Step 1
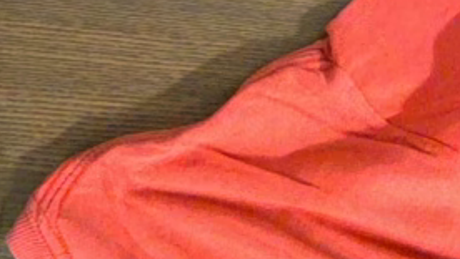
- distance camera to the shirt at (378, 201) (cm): 25.0
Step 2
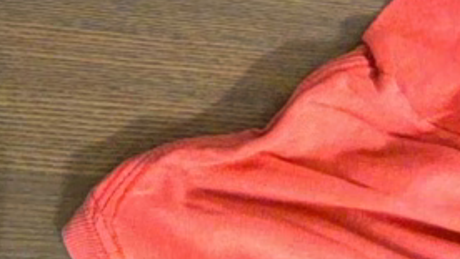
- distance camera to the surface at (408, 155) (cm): 25.5
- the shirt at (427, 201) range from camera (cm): 25.5
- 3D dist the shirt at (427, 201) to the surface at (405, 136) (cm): 3.0
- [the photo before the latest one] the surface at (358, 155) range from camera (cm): 25.1
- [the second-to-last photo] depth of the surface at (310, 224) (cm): 24.5
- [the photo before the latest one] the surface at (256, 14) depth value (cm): 25.4
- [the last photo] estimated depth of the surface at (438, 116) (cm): 26.1
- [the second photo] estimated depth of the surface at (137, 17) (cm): 24.3
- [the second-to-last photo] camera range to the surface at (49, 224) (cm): 22.2
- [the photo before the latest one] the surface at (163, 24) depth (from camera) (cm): 24.5
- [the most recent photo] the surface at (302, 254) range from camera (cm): 24.3
